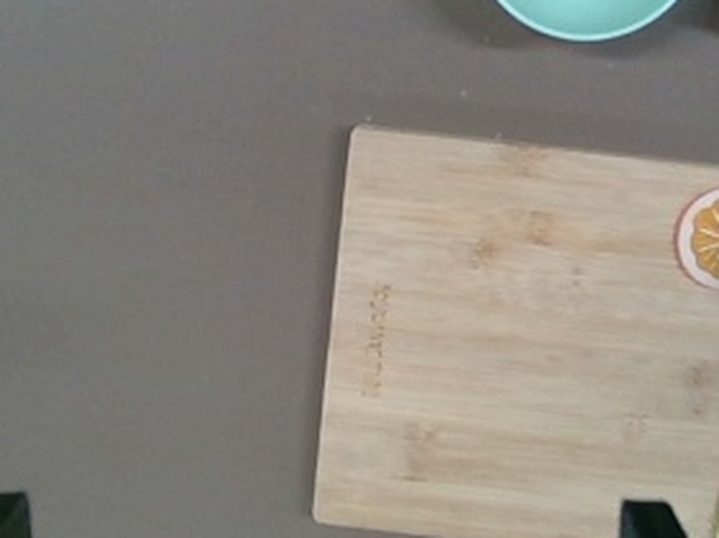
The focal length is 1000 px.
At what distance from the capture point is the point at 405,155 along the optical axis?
54.9 cm

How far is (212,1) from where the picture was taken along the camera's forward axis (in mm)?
547

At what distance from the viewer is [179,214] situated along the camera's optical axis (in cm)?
58.1

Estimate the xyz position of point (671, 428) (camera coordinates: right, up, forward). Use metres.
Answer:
(0.180, -0.091, 0.581)

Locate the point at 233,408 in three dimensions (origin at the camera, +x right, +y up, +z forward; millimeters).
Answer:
(-75, -82, 611)

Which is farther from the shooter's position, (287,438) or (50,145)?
(287,438)

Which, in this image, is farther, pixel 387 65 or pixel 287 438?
pixel 287 438

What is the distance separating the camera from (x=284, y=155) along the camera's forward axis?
1.863ft

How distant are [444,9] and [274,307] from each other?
19.9 cm

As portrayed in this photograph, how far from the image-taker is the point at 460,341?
0.575 m

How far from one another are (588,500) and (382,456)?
4.87 inches

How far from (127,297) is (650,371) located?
1.005 feet

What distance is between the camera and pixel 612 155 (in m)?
0.541

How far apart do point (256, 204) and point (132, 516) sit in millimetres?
212

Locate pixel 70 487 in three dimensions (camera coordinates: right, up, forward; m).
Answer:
(-0.175, -0.132, 0.633)

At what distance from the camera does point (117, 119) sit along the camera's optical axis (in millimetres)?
569

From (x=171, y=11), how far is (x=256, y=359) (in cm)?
20.8

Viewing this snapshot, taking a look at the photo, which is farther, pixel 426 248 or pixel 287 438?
pixel 287 438

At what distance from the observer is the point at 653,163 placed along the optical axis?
540 millimetres

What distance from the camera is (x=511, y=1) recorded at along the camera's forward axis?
49.4cm

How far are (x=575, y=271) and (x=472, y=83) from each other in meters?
0.120
